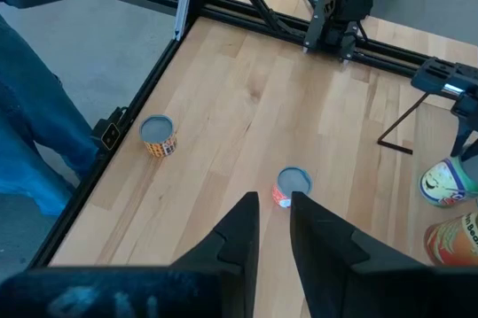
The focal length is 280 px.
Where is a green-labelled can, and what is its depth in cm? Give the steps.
Position in the image: (457, 180)
Endpoints: (458, 157), (471, 198)
Span in pixels = sqrt((471 - 458)^2 + (198 - 157)^2) = 43 px
Real span: about 5.3 cm
Distance = focal length * real span / span in pixels = 280 * 5.3 / 43 = 34.5 cm
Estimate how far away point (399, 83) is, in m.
0.71
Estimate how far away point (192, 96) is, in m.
0.65
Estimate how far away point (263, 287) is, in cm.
48.7
